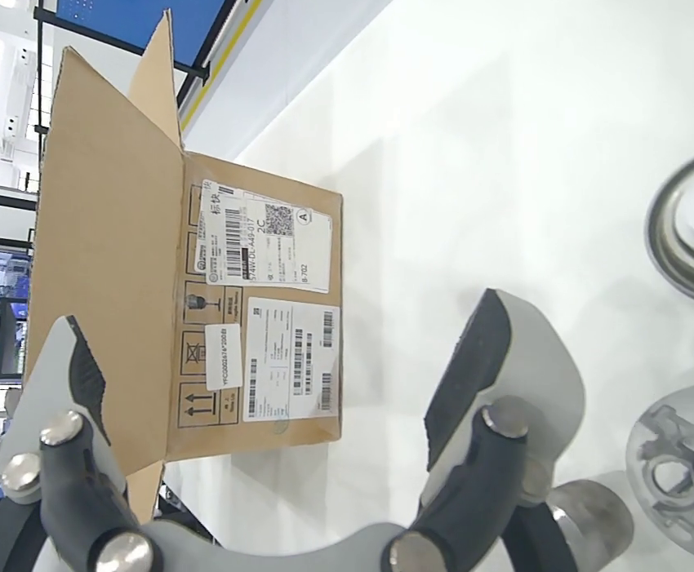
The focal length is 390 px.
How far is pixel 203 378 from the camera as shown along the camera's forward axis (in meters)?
0.28

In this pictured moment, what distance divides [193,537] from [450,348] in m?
0.24

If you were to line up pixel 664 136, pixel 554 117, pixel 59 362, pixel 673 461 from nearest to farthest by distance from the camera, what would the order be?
pixel 59 362 → pixel 673 461 → pixel 664 136 → pixel 554 117

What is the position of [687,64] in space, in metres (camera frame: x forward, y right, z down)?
(0.190, 0.158, -0.102)

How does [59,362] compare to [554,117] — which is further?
[554,117]

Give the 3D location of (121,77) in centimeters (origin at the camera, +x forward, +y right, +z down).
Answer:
(278.1, -175.1, -160.4)

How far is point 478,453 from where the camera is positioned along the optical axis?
76 mm

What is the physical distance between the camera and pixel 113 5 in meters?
2.20

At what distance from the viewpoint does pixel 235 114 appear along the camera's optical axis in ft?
7.88

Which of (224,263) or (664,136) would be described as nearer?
(664,136)

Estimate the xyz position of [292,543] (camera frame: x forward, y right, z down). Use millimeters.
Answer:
(413, -59, 273)

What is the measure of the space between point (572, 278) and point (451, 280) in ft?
0.25

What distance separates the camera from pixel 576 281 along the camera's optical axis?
0.738 ft

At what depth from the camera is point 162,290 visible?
26.3 cm

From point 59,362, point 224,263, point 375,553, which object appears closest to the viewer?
point 375,553

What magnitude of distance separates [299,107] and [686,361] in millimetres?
432

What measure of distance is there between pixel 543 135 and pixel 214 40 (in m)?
3.12

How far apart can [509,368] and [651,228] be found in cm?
7.0

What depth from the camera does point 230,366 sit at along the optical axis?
0.30 m

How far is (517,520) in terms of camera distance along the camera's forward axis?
0.09 m

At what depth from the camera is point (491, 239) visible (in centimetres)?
26.5

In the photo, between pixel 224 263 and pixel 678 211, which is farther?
pixel 224 263

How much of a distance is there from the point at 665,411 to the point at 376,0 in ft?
5.40
